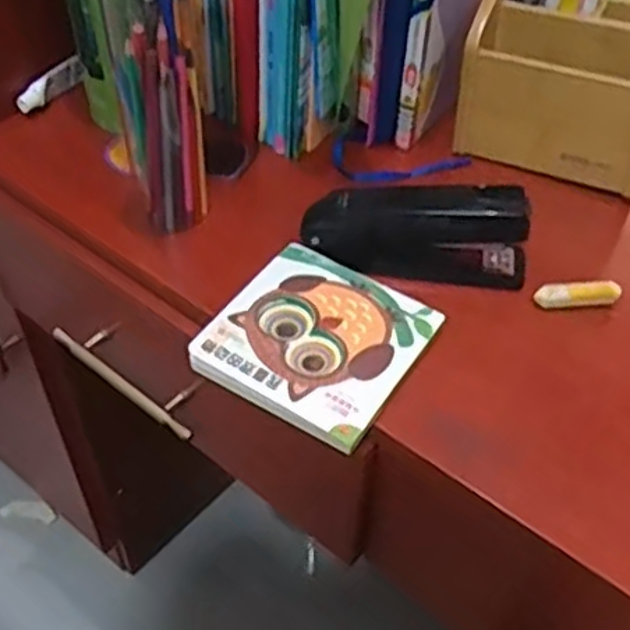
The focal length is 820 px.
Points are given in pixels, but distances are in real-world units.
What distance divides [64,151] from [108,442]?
1.375 ft

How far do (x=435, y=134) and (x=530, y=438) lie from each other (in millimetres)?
306

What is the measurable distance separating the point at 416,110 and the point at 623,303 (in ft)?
0.733

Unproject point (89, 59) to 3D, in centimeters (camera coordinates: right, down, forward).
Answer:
(-17.5, -19.9, 64.5)

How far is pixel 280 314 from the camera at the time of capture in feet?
1.787

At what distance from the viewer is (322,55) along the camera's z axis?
0.619m

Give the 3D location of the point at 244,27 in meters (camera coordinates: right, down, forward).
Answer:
(-0.053, -0.217, 0.628)

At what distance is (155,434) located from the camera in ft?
3.447

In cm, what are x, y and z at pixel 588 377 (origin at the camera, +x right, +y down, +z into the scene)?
(17.5, 4.0, 52.6)

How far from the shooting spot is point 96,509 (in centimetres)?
110.0

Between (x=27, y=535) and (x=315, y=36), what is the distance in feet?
3.241

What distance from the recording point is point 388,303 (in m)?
0.551

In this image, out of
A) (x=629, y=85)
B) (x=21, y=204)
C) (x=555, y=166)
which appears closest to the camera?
(x=629, y=85)

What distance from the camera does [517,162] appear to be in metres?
0.665

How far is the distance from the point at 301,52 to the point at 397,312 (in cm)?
21.0

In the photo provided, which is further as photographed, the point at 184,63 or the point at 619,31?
the point at 619,31

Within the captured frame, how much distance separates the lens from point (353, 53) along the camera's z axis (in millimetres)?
621

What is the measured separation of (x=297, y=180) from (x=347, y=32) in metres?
0.127

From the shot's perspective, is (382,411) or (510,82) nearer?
(382,411)

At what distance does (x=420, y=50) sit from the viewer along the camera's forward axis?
24.82 inches

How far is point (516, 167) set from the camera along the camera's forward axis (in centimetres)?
66.5

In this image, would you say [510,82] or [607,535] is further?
[510,82]

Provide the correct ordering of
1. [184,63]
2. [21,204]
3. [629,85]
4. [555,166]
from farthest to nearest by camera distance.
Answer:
[21,204] > [555,166] > [629,85] > [184,63]
